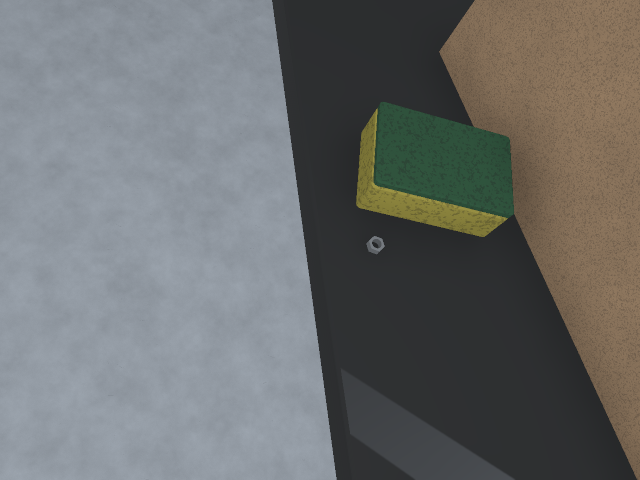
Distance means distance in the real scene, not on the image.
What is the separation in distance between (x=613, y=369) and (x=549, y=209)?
0.110 meters

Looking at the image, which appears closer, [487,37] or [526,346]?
[526,346]

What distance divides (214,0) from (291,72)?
1.209 metres

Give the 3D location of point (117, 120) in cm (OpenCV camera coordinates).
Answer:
(-43.2, -25.5, 131.6)

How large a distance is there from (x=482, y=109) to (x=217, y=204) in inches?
35.94

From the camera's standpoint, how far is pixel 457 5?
20.54 inches

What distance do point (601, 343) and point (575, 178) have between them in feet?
0.350

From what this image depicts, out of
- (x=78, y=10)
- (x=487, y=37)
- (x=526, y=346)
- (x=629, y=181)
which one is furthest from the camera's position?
(x=78, y=10)

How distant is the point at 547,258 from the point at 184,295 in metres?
0.891

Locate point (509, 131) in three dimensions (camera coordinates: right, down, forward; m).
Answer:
(0.134, -0.077, 0.436)

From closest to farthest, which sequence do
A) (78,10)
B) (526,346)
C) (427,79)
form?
1. (526,346)
2. (427,79)
3. (78,10)

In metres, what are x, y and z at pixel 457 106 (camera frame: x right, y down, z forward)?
(0.106, -0.102, 0.473)

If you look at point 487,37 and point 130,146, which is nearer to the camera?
point 487,37

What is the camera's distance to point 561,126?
392 mm

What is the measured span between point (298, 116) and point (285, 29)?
7.8 cm

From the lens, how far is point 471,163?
404mm

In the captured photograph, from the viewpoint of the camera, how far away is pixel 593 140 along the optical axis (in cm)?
37.2

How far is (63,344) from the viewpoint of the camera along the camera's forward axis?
1.101 metres

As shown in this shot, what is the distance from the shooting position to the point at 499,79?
43.5cm

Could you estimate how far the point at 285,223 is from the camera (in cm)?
133.6

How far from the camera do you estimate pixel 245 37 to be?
1513 mm

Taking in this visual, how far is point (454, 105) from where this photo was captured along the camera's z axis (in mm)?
473
